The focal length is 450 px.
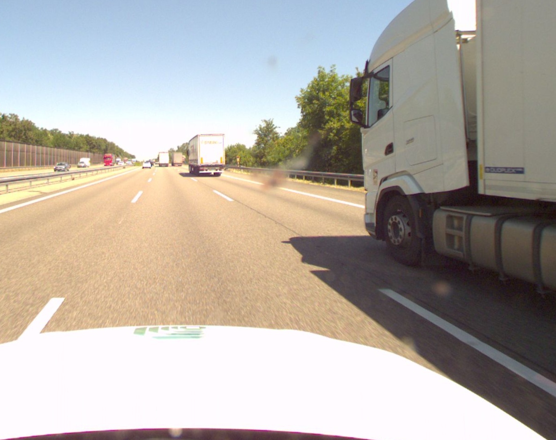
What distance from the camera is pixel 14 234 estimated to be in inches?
332

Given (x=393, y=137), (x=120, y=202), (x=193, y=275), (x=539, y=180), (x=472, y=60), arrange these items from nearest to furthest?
1. (x=539, y=180)
2. (x=472, y=60)
3. (x=193, y=275)
4. (x=393, y=137)
5. (x=120, y=202)

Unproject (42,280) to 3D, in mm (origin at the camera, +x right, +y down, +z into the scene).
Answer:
(-3005, 810, 5317)

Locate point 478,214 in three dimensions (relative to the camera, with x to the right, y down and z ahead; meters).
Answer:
(2.08, -0.11, 5.66)

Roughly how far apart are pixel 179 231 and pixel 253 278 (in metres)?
3.90

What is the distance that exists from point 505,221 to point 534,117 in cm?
110

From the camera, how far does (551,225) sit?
15.5 feet

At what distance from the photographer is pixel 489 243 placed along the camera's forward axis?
5.46 m

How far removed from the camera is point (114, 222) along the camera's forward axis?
1058 cm

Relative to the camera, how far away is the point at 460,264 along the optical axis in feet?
19.5

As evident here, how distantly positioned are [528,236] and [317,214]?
26.8ft

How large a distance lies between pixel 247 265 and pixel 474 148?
310 cm

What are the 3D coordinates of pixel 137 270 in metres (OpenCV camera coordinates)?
(-1.93, 0.70, 5.97)

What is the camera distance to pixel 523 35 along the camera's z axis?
4.62 metres

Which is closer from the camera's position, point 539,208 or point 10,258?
point 539,208

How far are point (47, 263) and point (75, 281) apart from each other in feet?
4.05

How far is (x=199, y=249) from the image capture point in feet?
24.9

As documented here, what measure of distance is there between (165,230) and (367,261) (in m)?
4.30

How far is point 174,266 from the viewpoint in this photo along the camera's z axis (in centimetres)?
631

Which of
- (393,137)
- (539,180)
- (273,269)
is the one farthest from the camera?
(393,137)

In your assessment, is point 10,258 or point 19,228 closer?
point 10,258

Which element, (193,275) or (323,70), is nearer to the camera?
(193,275)

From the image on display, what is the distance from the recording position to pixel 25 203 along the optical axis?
48.1 ft
